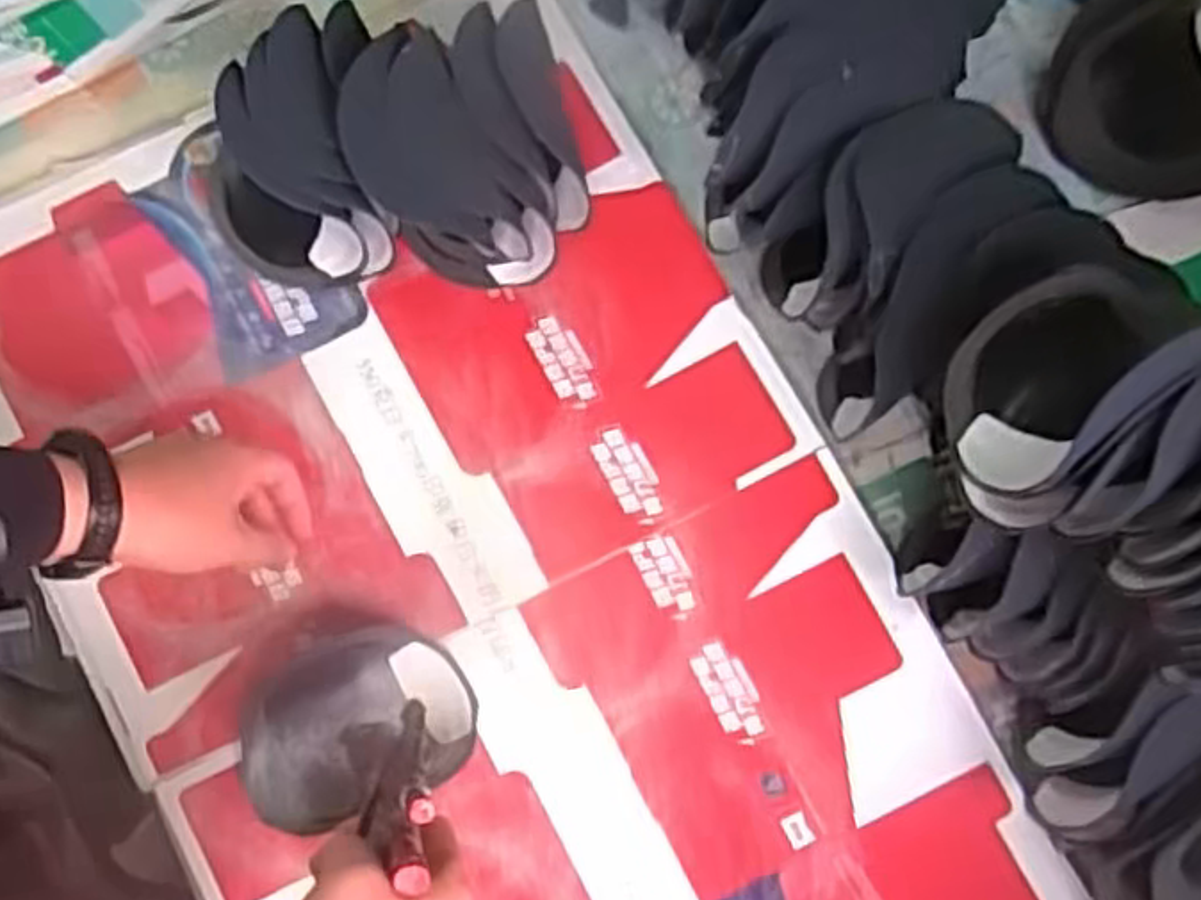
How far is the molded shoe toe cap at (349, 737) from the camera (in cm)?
68.2
